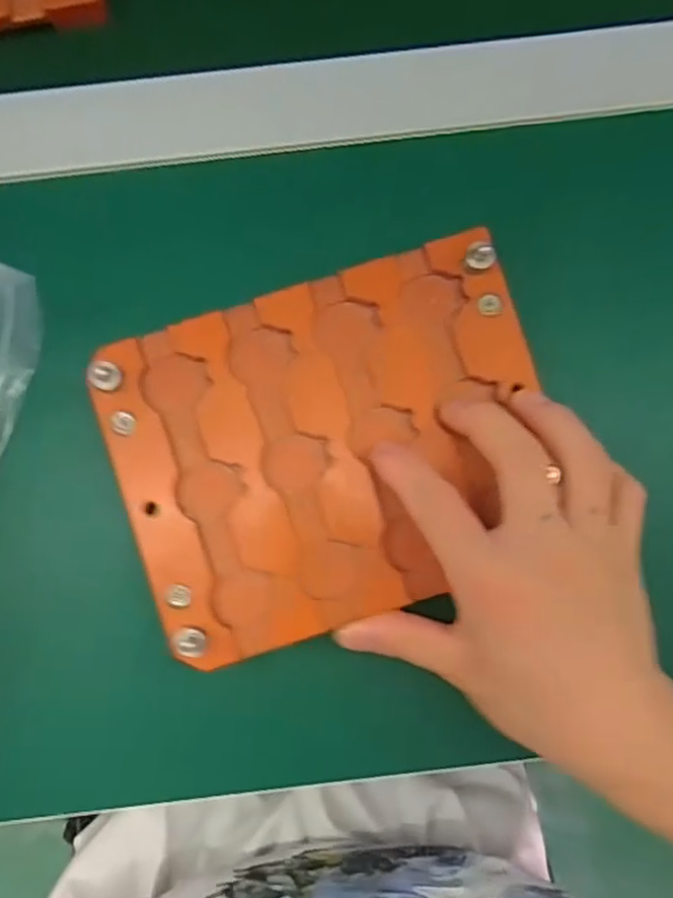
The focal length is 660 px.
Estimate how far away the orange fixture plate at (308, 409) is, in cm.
29.5
